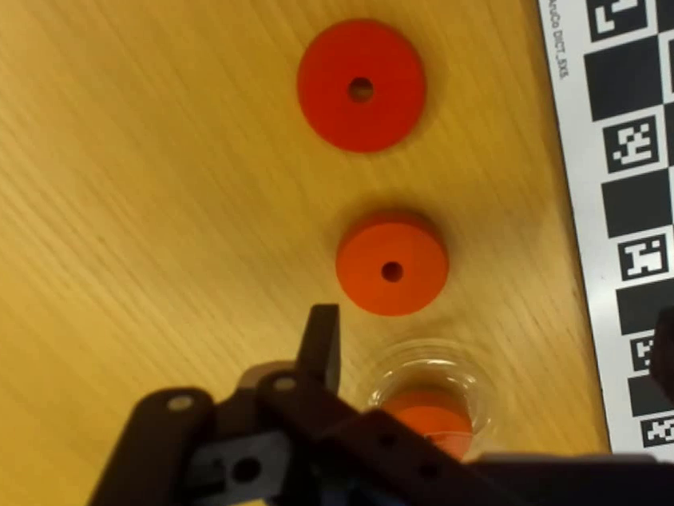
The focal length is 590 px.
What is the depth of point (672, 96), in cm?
16.7
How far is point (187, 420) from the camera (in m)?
0.102
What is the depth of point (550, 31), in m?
0.160
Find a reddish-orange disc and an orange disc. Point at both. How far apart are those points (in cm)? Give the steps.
Reddish-orange disc: at (358, 74), depth ≈ 16.2 cm
Orange disc: at (390, 256), depth ≈ 18.7 cm
Gap across the image ≈ 5.1 cm
Depth gap = 18.7 - 16.2 = 2.5 cm
Straight-line distance = sqrt(gap across the image^2 + depth gap^2) = sqrt(5.1^2 + 2.5^2) = 5.7 cm
